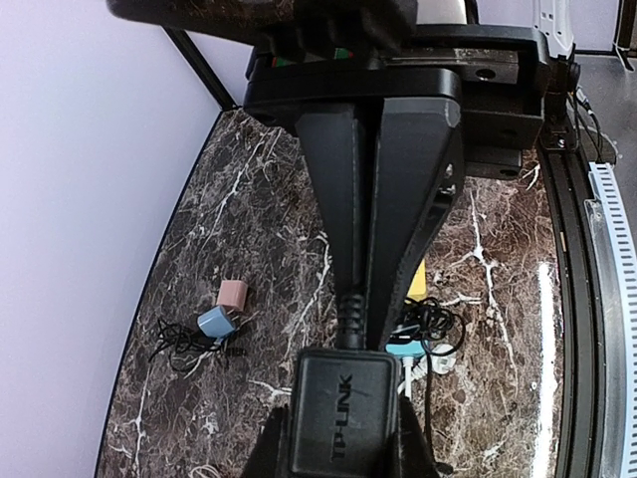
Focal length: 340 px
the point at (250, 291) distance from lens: 53.0 centimetres
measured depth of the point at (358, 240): 9.8 centimetres
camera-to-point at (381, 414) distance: 7.3 centimetres
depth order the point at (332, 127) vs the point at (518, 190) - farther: the point at (518, 190)
